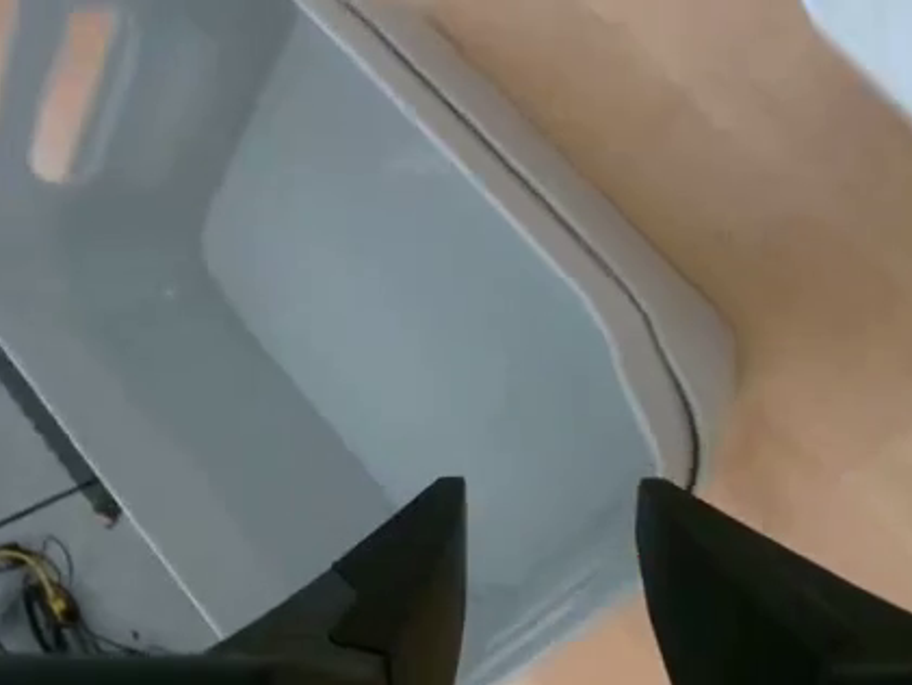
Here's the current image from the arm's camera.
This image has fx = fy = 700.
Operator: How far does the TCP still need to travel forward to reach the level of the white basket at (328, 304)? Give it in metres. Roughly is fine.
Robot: 0.17 m.
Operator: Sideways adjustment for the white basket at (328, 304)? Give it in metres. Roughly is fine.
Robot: 0.07 m left.
